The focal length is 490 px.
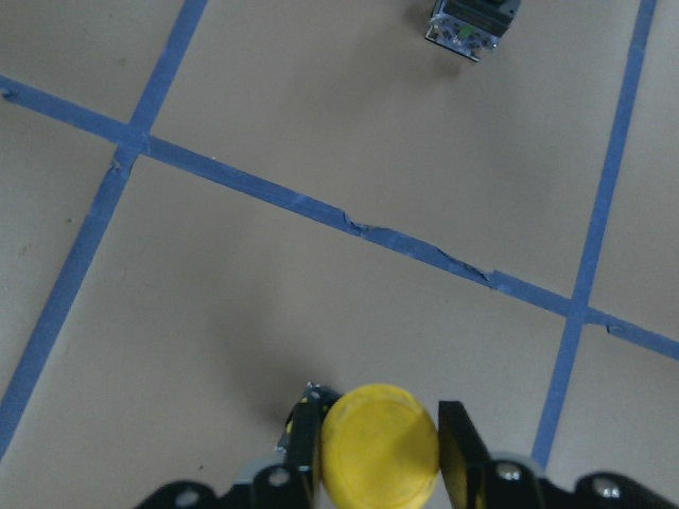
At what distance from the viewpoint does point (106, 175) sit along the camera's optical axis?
0.225 m

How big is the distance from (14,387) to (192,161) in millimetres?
124

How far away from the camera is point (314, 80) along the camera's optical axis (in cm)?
24.7

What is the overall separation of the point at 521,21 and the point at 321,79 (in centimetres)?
12.0

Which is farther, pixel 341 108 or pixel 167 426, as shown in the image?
pixel 341 108

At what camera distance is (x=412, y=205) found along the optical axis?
0.249 m

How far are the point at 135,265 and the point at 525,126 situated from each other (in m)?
0.210

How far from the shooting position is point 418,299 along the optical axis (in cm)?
24.4

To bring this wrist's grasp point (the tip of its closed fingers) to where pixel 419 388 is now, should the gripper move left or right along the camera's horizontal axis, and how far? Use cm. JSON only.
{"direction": "right", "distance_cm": 2.6}

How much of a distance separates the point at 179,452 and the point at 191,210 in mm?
108

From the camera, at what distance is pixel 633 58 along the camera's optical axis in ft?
0.931

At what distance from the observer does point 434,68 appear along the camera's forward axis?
0.854ft

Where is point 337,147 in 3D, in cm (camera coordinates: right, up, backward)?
(-0.2, 5.3, -24.6)

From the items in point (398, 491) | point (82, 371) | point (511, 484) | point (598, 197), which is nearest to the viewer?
point (511, 484)

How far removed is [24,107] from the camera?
0.727ft

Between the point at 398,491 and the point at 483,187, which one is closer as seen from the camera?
the point at 398,491

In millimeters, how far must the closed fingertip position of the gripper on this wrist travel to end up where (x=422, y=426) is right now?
17

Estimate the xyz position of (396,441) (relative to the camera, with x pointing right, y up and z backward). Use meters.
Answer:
(0.016, -0.056, -0.148)

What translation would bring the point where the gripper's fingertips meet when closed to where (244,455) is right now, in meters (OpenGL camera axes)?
(-0.055, -0.033, -0.061)

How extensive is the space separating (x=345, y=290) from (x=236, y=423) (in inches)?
3.09

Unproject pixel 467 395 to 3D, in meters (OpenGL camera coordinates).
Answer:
(0.062, -0.069, -0.243)

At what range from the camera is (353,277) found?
239 millimetres

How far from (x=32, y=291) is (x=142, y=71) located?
0.112 m

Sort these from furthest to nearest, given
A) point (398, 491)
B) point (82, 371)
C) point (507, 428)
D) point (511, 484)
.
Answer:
1. point (507, 428)
2. point (82, 371)
3. point (398, 491)
4. point (511, 484)

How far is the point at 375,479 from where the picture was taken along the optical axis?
145mm

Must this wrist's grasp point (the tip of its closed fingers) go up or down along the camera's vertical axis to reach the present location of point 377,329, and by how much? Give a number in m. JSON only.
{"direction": "up", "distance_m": 0.022}
